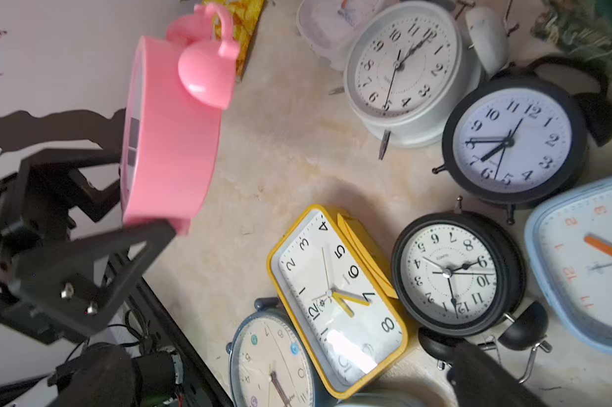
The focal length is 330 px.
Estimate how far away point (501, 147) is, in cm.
24.3
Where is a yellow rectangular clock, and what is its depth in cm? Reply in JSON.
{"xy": [329, 266], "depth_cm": 32.6}
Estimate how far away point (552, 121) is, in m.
0.224
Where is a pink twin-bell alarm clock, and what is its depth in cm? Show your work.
Position in the image: (184, 67)
Opposite edges: (161, 218), (193, 14)
Size in the image = √((193 - 161)² + (218 - 14)²) = 206 px
True size ≈ 11.7 cm
Distance from the camera = focal length · true size / size in the image = 330 · 11.7 / 206 = 18.7 cm
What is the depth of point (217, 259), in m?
0.479
